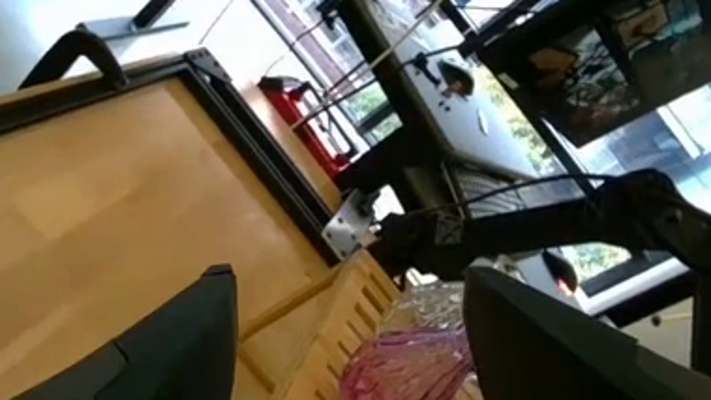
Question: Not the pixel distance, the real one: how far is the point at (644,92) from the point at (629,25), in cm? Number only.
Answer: 26

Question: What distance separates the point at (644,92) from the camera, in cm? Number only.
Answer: 123

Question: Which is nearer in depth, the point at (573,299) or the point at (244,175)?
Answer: point at (244,175)

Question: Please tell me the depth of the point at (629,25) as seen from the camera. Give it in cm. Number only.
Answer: 101

